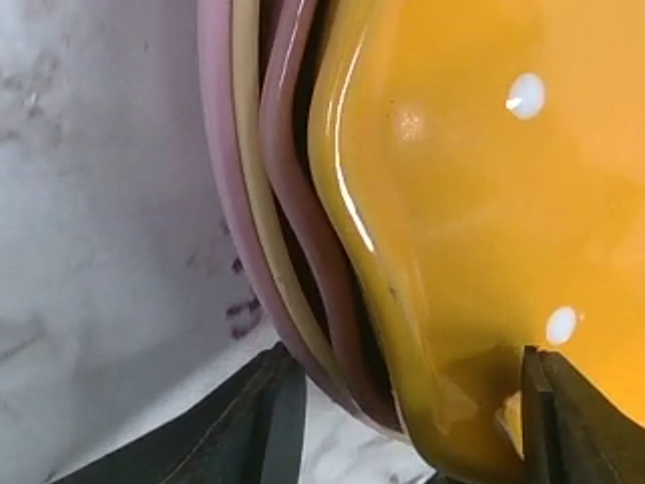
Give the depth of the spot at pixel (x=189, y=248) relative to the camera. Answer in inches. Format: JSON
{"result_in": 6.1}
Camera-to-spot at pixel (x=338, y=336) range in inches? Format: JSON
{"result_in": 5.2}
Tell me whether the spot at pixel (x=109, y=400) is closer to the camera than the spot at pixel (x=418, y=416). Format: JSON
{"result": false}
